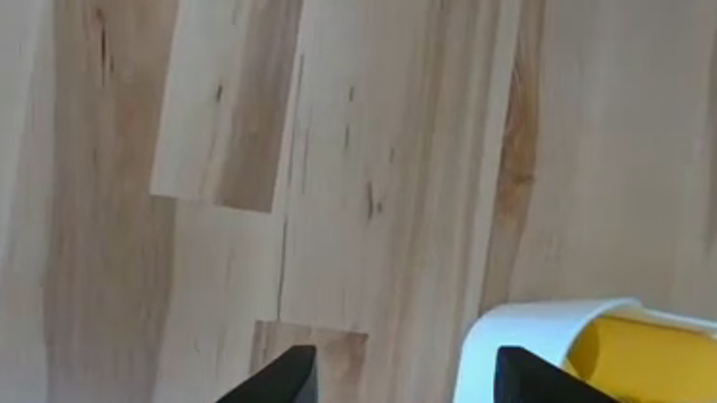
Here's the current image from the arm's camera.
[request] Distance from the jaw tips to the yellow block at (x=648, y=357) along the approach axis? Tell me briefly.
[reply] 113 millimeters forward.
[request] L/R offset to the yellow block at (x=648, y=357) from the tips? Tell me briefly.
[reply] About 99 millimeters to the right, I think.
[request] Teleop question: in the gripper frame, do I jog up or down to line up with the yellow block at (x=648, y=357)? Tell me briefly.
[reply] You'd move down.
